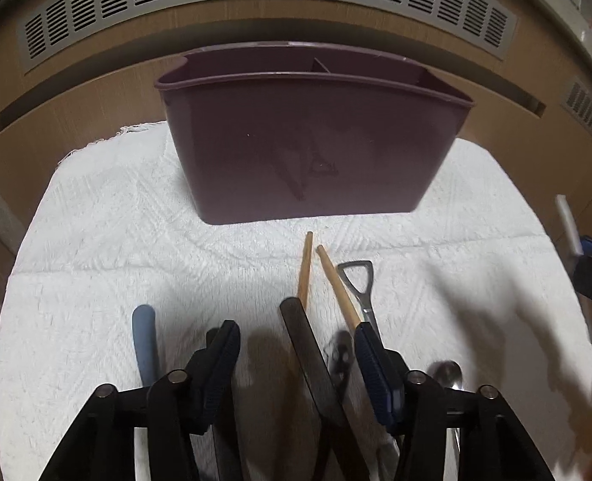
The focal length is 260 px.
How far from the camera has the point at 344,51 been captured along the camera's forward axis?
0.504ft

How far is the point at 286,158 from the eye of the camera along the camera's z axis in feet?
0.465

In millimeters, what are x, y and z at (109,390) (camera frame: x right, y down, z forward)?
(-61, 48, 58)

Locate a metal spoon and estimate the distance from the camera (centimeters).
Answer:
(449, 373), 11.7 centimeters

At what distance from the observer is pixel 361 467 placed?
0.299 feet

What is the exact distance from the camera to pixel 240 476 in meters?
0.085

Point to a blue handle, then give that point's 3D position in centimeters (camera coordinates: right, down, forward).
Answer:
[145,343], at (-8.6, 5.7, 12.1)

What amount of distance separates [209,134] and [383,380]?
13.3 centimetres

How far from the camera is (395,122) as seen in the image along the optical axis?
0.128m

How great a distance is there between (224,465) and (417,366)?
11.9 centimetres

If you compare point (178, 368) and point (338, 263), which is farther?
point (338, 263)

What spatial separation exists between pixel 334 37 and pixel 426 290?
25.0cm

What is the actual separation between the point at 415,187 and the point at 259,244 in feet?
0.394

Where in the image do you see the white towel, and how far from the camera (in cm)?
[104,233], 16.6 cm

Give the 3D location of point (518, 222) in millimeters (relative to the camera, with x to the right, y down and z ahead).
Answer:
(246, -25, 211)

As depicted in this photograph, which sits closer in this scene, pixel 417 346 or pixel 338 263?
pixel 417 346

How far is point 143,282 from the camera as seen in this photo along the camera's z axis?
0.477ft

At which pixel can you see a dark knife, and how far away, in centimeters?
(308, 352), 12.6 centimeters

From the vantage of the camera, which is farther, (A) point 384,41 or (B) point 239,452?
(A) point 384,41

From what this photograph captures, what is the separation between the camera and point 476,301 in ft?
0.506

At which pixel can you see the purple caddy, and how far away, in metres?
(308,140), 0.133 metres

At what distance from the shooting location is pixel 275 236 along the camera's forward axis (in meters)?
0.175
